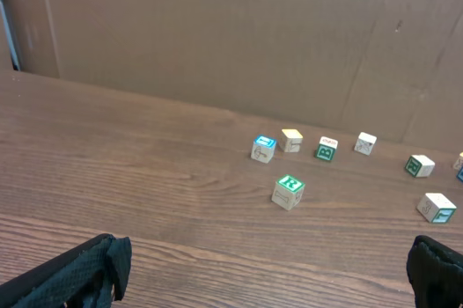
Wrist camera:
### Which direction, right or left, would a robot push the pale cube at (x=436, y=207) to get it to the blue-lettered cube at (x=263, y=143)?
left

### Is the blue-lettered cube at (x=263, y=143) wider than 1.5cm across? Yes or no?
yes

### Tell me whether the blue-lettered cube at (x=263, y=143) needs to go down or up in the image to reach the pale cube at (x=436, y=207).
down

